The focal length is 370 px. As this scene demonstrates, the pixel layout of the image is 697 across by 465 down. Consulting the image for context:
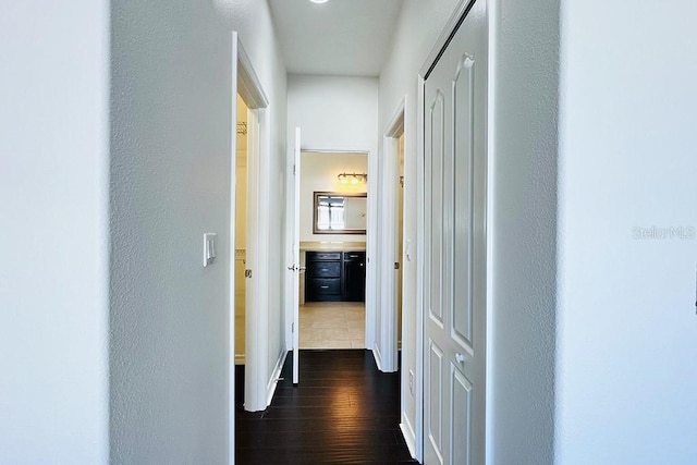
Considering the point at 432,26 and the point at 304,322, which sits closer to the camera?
the point at 432,26

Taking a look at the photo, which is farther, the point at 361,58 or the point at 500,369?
the point at 361,58

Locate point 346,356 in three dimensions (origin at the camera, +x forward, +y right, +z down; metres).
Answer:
(3.55, -0.02, 1.21)

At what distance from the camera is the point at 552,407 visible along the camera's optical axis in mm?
795

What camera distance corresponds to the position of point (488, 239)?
109 cm

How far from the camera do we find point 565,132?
77 centimetres

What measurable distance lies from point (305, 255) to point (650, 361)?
5.16 metres

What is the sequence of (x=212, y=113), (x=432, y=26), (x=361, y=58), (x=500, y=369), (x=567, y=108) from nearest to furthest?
1. (x=567, y=108)
2. (x=500, y=369)
3. (x=212, y=113)
4. (x=432, y=26)
5. (x=361, y=58)

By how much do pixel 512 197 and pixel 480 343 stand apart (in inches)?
18.6

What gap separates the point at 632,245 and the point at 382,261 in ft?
8.48

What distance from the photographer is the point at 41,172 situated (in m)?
0.71

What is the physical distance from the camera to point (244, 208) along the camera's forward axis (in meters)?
3.30

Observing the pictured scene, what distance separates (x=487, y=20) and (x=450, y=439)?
5.00ft

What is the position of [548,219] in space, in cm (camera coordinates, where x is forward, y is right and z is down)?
(81, 44, -3)

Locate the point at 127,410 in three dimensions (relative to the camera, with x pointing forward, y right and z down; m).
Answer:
(0.79, -0.48, 0.38)

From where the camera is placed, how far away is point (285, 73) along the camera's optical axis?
346 cm

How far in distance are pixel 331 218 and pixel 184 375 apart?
5.23 meters

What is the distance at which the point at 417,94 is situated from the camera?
2.03m

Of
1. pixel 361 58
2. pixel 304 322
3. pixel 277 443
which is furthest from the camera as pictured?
pixel 304 322

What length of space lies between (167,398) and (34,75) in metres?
0.80

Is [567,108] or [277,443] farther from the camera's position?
[277,443]

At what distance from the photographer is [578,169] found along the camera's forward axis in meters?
0.77

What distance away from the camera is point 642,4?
773 millimetres
